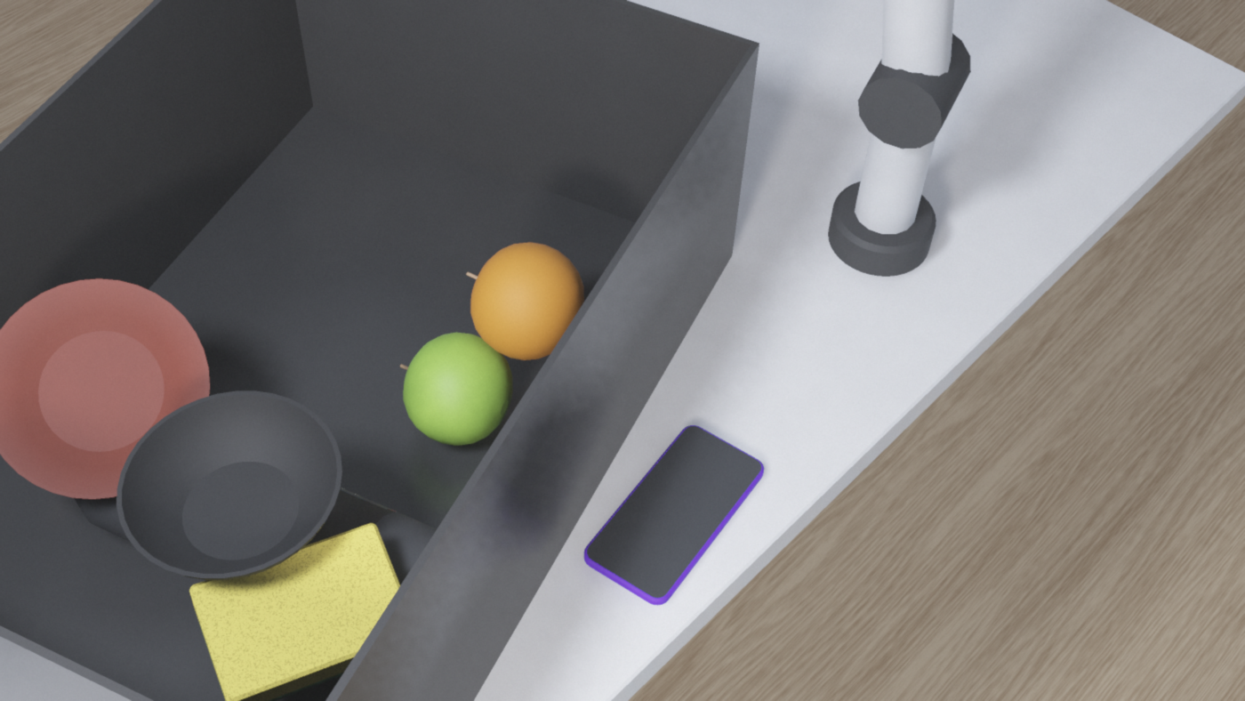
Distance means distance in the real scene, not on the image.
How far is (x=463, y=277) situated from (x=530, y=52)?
0.603 feet

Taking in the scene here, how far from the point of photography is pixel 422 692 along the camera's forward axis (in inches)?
34.38

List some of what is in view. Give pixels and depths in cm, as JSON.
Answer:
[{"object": "sponge", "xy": [296, 616], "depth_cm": 88.7}, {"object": "phone", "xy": [673, 514], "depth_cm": 106.9}]

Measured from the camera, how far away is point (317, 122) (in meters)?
1.317

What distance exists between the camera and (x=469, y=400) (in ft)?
3.450

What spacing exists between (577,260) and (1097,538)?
1208 millimetres

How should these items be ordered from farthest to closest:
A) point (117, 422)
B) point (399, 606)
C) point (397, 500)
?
point (397, 500) → point (117, 422) → point (399, 606)

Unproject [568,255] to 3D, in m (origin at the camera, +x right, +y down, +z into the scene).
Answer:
(-0.043, -0.076, 1.228)

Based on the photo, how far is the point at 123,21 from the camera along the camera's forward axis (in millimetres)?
2782

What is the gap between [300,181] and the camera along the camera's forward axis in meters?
1.272

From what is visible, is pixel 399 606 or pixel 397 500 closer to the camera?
pixel 399 606

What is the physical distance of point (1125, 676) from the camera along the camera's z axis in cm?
201.1

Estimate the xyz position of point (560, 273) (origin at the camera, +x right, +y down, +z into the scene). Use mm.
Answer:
(-43, -53, 1047)

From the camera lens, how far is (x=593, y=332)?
93.6 centimetres

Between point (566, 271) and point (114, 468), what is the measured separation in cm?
32.4

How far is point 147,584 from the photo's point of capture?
40.45 inches

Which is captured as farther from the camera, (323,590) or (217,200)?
(217,200)

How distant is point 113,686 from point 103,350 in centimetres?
31.1
